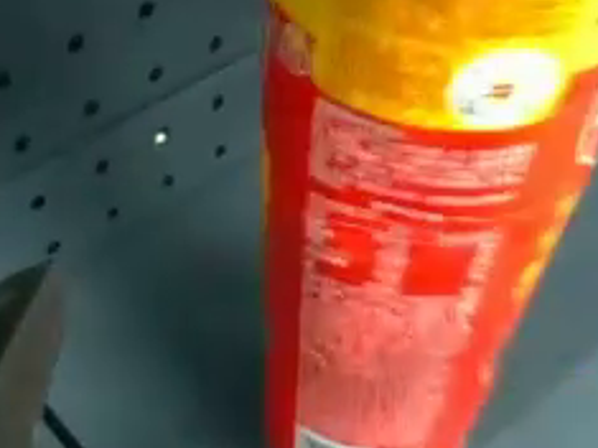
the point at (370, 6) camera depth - 0.124 metres
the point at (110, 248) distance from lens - 0.325 metres
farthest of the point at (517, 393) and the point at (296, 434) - the point at (517, 393)
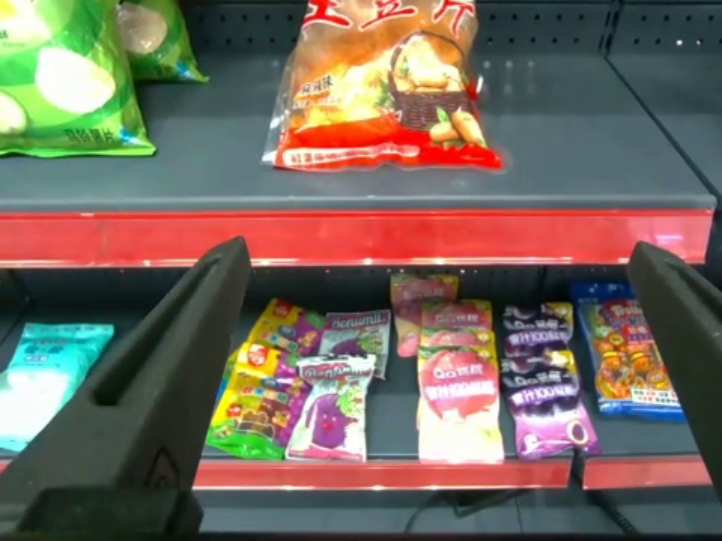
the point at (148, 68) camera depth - 0.509 metres
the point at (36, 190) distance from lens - 0.388 metres
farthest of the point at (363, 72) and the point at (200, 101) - the point at (200, 101)
